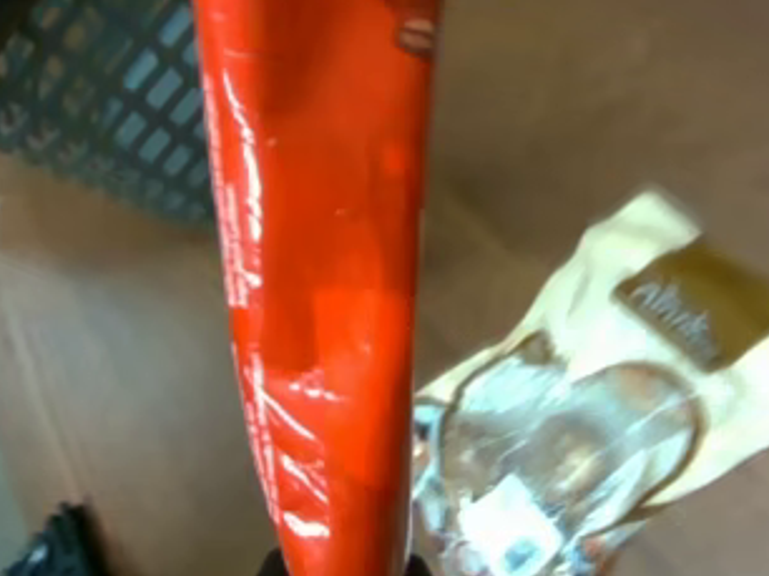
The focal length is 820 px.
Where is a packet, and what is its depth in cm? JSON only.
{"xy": [669, 365], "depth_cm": 40.1}
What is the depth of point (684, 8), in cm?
50.2
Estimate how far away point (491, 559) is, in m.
0.41
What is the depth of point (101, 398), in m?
0.68
